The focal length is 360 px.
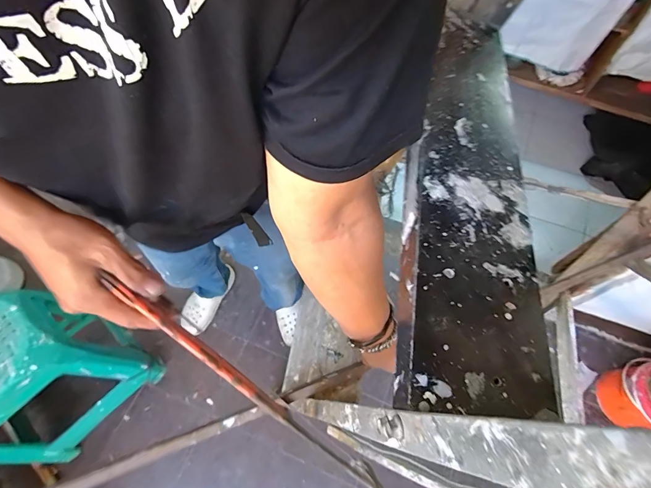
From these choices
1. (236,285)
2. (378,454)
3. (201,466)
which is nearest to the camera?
(378,454)

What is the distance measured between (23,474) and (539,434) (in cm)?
153.7

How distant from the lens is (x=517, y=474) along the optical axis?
3.99 inches

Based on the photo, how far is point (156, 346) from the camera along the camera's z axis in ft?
3.906

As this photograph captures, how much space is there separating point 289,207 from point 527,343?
18.0 centimetres

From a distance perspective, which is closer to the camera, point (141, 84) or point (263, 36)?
point (263, 36)

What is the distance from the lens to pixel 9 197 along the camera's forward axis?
0.298 metres

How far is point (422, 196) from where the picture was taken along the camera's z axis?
0.226m

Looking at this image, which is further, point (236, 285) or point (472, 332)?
point (236, 285)

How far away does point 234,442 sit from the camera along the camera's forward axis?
1094mm

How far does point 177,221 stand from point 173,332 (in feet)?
0.415

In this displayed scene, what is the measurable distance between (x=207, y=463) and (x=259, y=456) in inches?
6.08

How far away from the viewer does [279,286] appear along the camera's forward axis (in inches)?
31.94

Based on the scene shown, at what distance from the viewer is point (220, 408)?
113.6cm

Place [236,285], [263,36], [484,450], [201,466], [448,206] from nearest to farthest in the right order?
1. [484,450]
2. [263,36]
3. [448,206]
4. [201,466]
5. [236,285]

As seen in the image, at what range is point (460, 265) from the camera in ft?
0.684

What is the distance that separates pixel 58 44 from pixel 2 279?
58.25 inches

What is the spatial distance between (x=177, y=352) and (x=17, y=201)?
102.8 centimetres

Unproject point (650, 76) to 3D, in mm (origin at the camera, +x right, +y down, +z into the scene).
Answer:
(1262, -653, 1346)

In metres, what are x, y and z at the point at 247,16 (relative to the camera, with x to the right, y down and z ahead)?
(-0.033, -0.098, 0.153)

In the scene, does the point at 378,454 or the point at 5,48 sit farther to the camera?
the point at 378,454

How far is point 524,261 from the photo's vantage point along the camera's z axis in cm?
21.5

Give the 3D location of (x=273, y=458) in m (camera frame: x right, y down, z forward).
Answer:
(-0.155, 0.646, 1.081)
